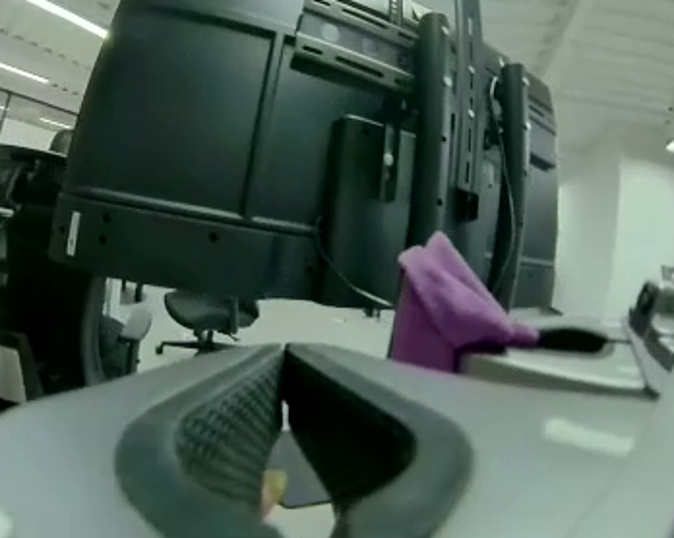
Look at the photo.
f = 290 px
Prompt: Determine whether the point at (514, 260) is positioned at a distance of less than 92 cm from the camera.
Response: Yes.

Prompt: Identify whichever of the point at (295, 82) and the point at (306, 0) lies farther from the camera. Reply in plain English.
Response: The point at (295, 82), I'd say.

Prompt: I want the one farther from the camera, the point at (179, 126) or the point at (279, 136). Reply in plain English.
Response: The point at (279, 136) is further away.

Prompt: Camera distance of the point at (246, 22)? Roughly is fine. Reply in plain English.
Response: The depth is 36 cm.

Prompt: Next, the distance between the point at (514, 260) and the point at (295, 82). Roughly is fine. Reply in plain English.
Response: Around 48 cm.

